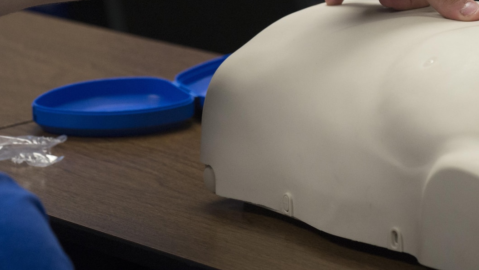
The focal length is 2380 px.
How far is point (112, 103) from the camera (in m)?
2.318
